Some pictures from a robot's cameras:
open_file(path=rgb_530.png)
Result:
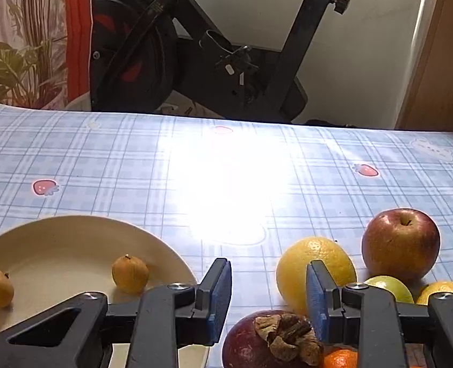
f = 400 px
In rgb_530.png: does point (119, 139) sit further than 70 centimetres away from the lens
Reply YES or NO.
NO
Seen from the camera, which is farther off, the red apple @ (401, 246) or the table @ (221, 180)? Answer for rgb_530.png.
My answer is the table.
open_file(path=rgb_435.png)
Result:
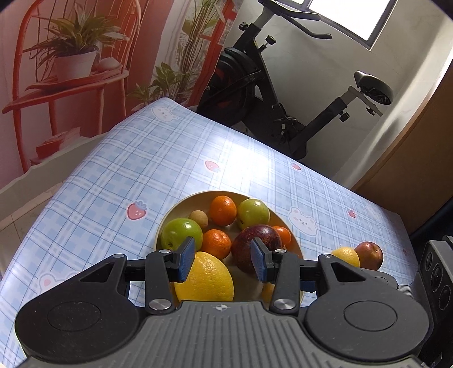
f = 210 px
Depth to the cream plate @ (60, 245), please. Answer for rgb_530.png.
I'd say 30.4 centimetres.
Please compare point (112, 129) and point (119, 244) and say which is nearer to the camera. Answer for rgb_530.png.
Point (119, 244) is nearer.
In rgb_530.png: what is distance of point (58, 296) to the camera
Roughly 28.1 centimetres from the viewpoint.
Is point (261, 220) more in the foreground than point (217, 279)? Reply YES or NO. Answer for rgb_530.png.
NO
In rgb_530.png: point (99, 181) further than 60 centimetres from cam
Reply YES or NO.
NO
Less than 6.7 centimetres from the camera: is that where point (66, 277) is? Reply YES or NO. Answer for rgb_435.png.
NO
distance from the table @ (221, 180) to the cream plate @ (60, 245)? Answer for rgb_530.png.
About 21.1 centimetres apart.
